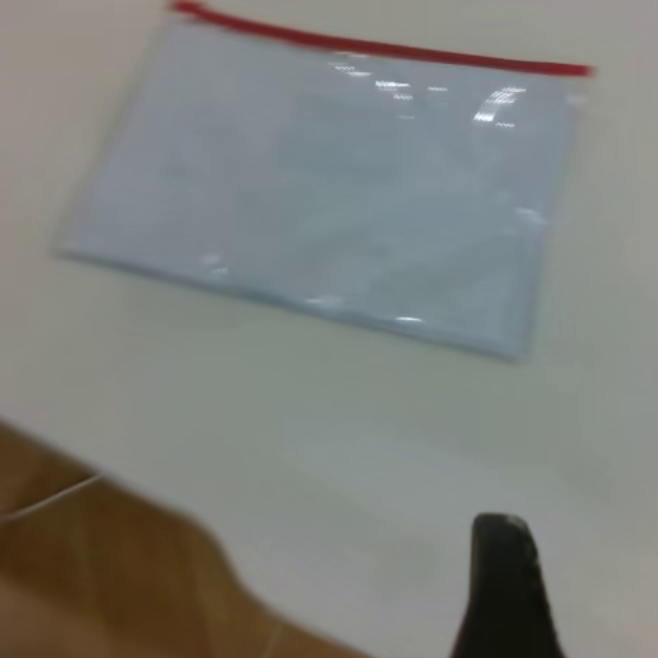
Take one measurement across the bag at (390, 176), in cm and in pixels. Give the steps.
True span ≈ 31.4 cm
Edge pixels: (119, 116), (551, 213)
Span in the image = √((551 − 119)² + (213 − 116)²) = 443 px
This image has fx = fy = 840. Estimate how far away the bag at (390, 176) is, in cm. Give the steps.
Depth = focal length × true span ÷ span in the image = 840 × 31.4 ÷ 443 = 59.5 cm
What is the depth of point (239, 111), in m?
0.62
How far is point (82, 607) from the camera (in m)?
1.21
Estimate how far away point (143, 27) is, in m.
0.65
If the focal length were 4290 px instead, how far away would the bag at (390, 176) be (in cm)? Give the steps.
Depth = focal length × true span ÷ span in the image = 4290 × 31.4 ÷ 443 = 304.1 cm
